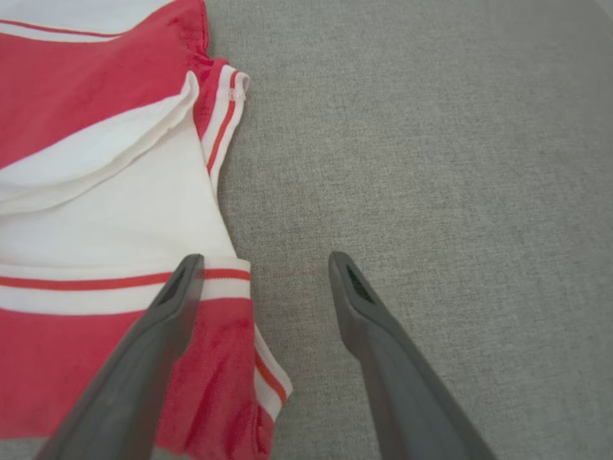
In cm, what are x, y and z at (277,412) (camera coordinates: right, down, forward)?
(-1.1, 6.8, 11.0)

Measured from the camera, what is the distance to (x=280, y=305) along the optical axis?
127mm

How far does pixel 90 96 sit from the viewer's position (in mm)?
148

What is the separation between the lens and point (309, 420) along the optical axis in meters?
0.114

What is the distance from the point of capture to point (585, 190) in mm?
165

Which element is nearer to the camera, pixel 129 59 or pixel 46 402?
pixel 46 402

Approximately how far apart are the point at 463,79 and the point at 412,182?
8.0cm

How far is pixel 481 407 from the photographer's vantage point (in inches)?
4.76

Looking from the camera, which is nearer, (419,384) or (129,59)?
(419,384)

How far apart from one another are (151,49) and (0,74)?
91 mm

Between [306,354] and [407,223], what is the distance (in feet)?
0.240

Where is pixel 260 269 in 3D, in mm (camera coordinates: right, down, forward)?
(-20, 17, 132)

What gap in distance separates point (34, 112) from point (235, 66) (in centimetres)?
10.7

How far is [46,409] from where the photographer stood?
9.8 cm

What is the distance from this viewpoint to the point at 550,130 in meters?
0.179

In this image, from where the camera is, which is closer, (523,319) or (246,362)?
(246,362)

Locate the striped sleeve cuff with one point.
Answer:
(229, 281)

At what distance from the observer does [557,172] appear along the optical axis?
0.550 ft
